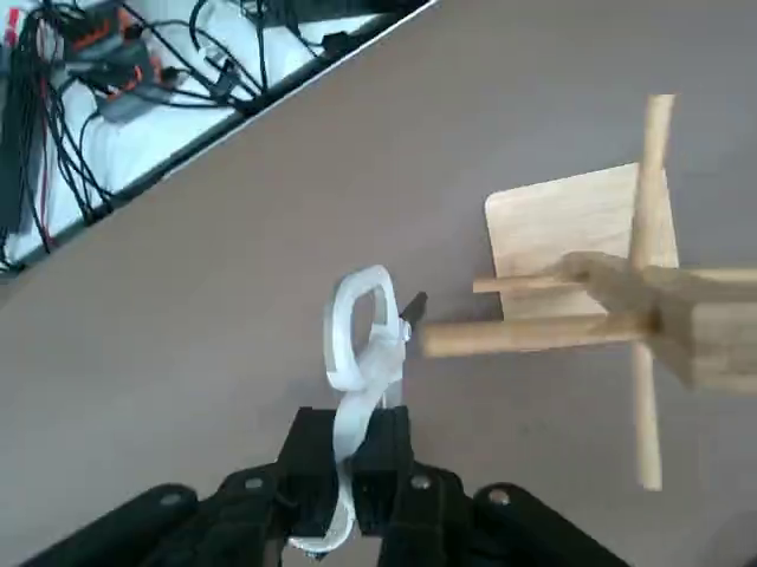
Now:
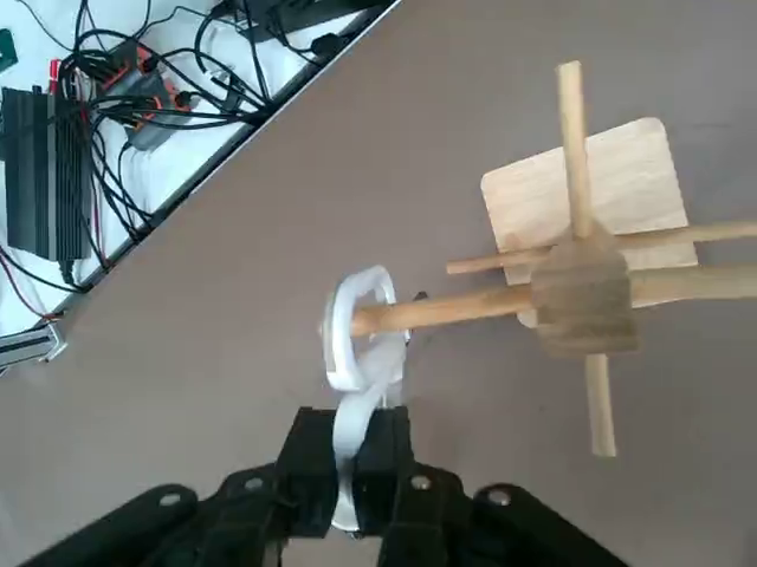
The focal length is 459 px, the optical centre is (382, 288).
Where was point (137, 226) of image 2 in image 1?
[94, 204]
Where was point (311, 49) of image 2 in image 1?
[322, 44]
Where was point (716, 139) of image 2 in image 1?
[710, 190]
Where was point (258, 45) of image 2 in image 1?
[265, 31]
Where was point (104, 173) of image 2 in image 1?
[62, 139]
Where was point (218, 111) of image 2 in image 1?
[207, 93]
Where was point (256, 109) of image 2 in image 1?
[250, 97]
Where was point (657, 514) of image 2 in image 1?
[622, 542]
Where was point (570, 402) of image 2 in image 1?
[550, 428]
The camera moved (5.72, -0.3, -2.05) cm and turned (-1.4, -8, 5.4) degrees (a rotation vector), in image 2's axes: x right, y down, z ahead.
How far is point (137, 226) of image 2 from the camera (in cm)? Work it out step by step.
Match in image 1: (94, 204)
Lens distortion: small
Without the rotation = (94, 204) rotated by (1.4, 8, -5.4) degrees = (169, 222)
Parallax in x = 169 - 137 = 32 px
Pixels from centre = 169 - 382 = -213 px
Depth = (focal length · move right - pixels from centre · move ahead) / parallax = (459 · 5.72 - (-213) · (-2.05)) / 32 = (2625.48 - 436.65) / 32 = 2188.83 / 32 = 68.4 cm
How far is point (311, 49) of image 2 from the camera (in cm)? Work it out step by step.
Match in image 1: (322, 44)
Lens distortion: small
Without the rotation = (322, 44) rotated by (1.4, 8, -5.4) degrees = (363, 36)
Parallax in x = 363 - 311 = 52 px
Pixels from centre = 363 - 382 = -19 px
Depth = (focal length · move right - pixels from centre · move ahead) / parallax = (459 · 5.72 - (-19) · (-2.05)) / 52 = (2625.48 - 38.95) / 52 = 2586.53 / 52 = 49.7 cm
